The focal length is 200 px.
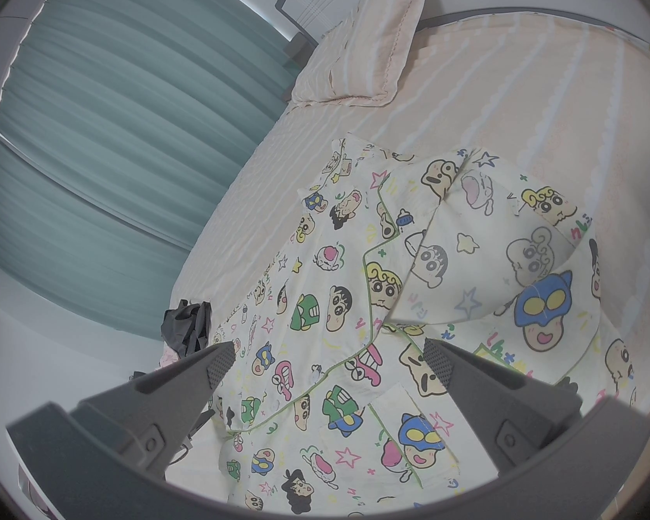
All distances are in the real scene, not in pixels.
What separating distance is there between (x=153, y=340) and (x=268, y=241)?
2.649 meters

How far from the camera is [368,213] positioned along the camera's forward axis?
0.247 m

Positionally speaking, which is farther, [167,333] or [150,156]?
[150,156]

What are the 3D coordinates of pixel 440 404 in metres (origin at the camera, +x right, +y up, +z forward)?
(0.086, -0.109, 0.121)

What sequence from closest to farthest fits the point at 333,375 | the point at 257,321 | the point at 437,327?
the point at 437,327, the point at 333,375, the point at 257,321

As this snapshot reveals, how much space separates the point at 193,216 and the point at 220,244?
929 mm

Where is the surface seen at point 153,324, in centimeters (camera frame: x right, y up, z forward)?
(-190.8, -75.4, 178.6)

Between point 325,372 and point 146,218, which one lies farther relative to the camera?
point 146,218

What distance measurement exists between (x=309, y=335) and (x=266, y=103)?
1.516 m

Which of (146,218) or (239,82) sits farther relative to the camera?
(146,218)

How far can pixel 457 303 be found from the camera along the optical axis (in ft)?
0.490

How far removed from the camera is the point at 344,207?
0.924 feet

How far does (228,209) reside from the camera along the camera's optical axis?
0.871 meters

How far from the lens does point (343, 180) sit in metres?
0.301

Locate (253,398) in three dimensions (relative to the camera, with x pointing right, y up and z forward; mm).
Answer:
(-111, -220, 275)

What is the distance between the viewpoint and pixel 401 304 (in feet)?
0.607

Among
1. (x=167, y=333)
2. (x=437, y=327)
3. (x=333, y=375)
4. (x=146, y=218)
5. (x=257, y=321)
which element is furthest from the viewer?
(x=146, y=218)

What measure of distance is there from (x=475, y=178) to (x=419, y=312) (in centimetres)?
13.9

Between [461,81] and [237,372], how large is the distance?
63.5 centimetres

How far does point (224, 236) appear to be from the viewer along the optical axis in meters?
0.718

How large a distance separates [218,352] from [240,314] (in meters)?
0.351

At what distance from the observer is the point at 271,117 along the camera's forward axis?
1.200 metres

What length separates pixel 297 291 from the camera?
0.955 ft
